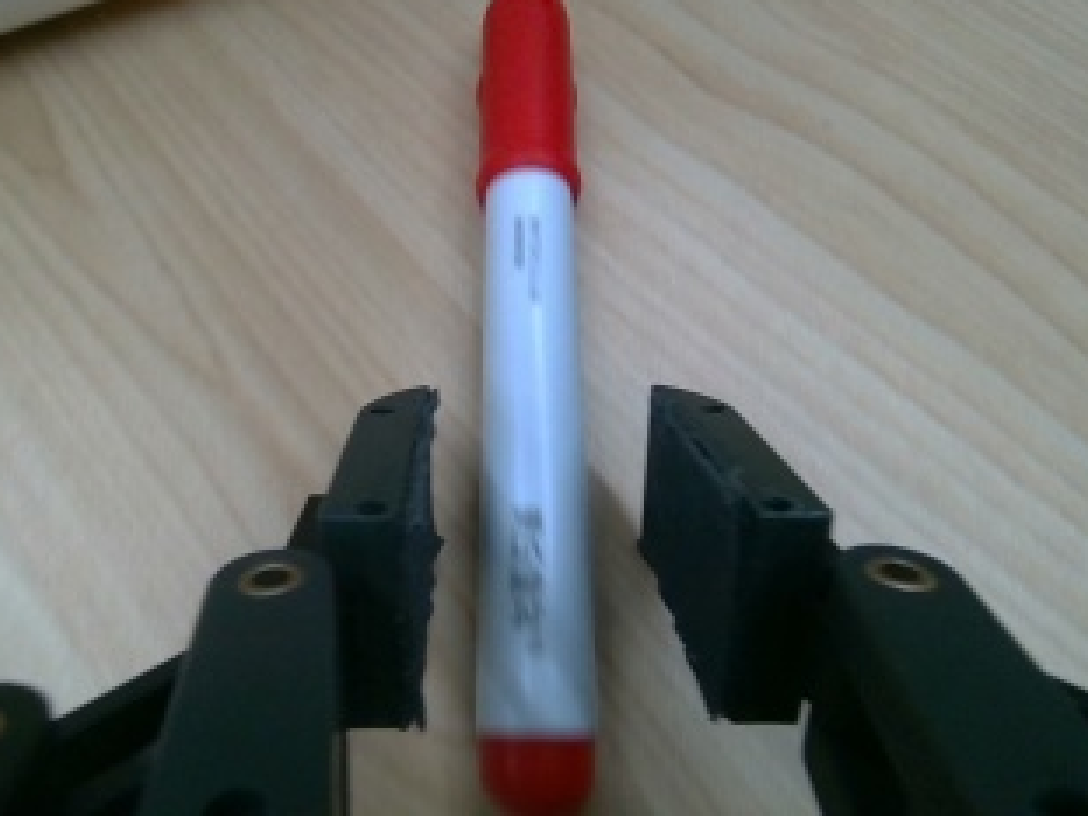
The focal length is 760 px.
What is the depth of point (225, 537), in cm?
11.0
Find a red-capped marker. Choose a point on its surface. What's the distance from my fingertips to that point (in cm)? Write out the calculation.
Where the fingertips would meet: pixel (538, 440), depth ≈ 11.2 cm
Red-capped marker: pixel (530, 411), depth ≈ 9.1 cm
Ahead = object depth - fingertip depth = 9.1 - 11.2 = -2.1 cm
Right of the fingertips ≈ -0.3 cm
Down from the fingertips ≈ -0.5 cm
Distance = √(ahead² + right² + down²) = √((-2.1)² + (-0.3)² + (-0.5)²) = 2.2 cm
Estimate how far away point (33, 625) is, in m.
0.10
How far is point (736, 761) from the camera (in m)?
0.10
